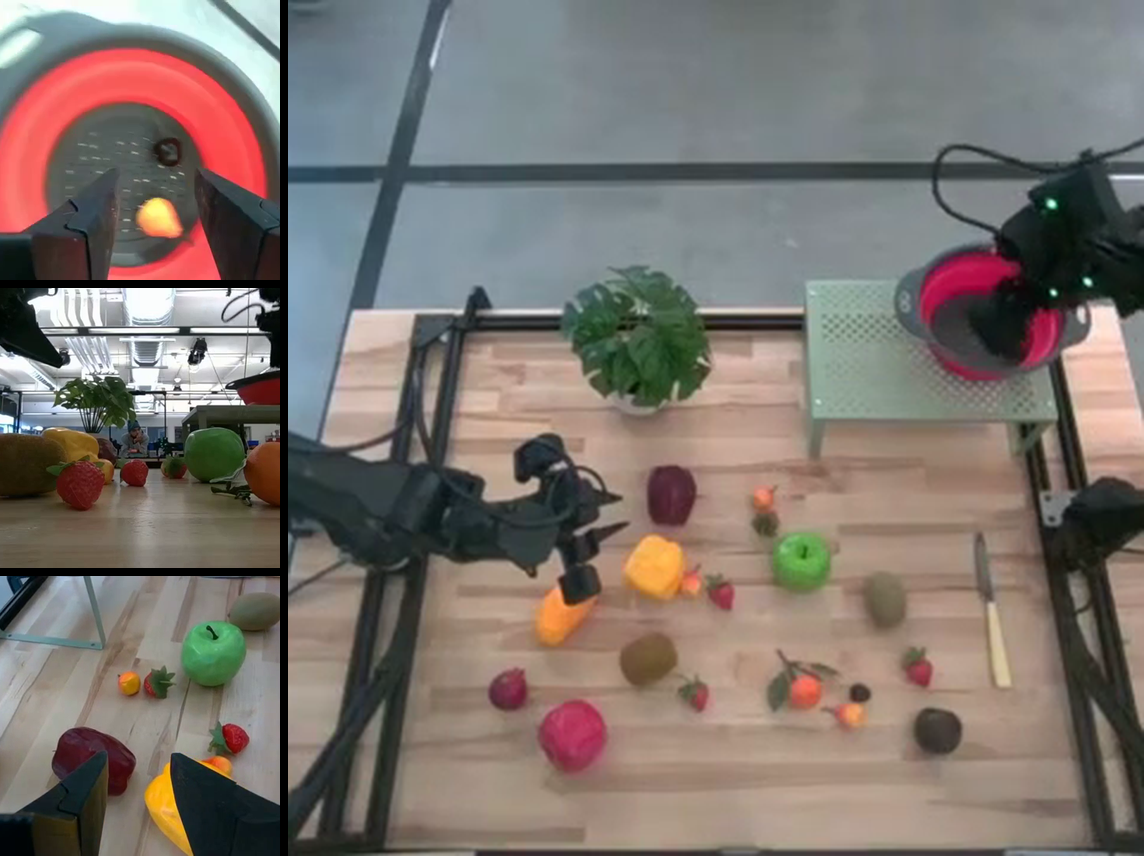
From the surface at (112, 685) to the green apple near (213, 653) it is 14.1 cm.
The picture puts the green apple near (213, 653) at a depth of 29.1 cm.
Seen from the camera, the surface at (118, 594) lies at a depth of 48.5 cm.
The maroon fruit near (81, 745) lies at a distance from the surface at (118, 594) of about 36.2 cm.
